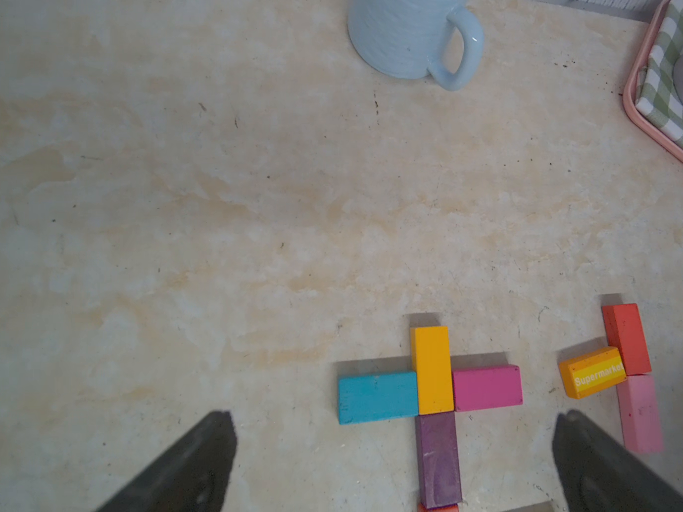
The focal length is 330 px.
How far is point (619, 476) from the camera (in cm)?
6.8
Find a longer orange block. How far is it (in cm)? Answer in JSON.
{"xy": [427, 337], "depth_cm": 26.3}
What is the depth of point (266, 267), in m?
0.259
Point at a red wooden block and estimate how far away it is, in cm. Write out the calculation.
Position in the image: (622, 317)
Edge pixels: (609, 343), (644, 335)
Span in pixels = sqrt((644 - 609)^2 + (343 - 335)^2) = 36 px
Actual span: about 3.4 cm
Distance = focal length * actual span / span in pixels = 330 * 3.4 / 36 = 31.2 cm
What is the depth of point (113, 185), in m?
0.246
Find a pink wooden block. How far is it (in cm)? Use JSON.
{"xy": [483, 387], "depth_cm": 26.5}
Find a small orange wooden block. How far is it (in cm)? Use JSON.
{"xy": [592, 372], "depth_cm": 29.1}
